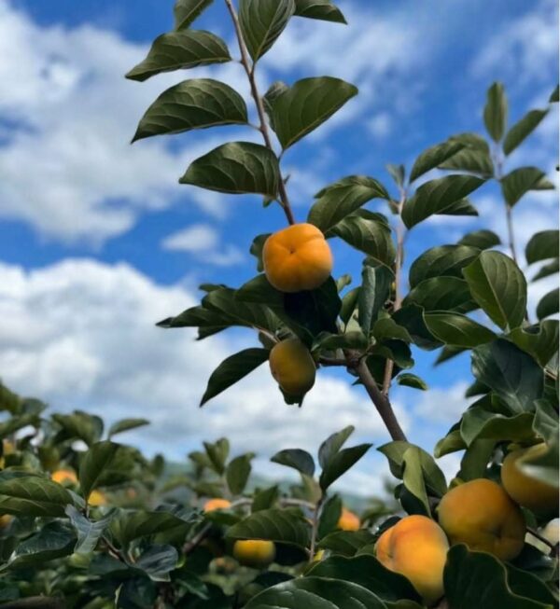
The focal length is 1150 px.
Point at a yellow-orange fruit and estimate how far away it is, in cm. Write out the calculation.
Location: (483, 519)
Edge pixels: (443, 495), (523, 544)
Span in pixels = sqrt((523 - 443)**2 + (544 - 495)**2) = 94 px
Actual span ~ 7.7 cm
Distance = focal length * actual span / span in pixels = 1150 * 7.7 / 94 = 94.2 cm
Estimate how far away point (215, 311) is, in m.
1.224
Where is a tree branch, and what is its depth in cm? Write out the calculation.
Location: (380, 401)
Edge pixels: (358, 362), (405, 441)
Span in pixels = sqrt((405 - 358)**2 + (441 - 362)**2) = 92 px
Actual span ~ 9.1 cm
Distance = focal length * actual span / span in pixels = 1150 * 9.1 / 92 = 113.8 cm
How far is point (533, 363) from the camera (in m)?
1.007
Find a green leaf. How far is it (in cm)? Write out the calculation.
Location: (192, 108)
Edge pixels: (140, 120), (242, 98)
Span in pixels = sqrt((242 - 140)**2 + (120 - 98)**2) = 104 px
Actual span ~ 10.4 cm
Distance = focal length * actual span / span in pixels = 1150 * 10.4 / 104 = 115.0 cm
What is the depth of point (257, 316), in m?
1.229
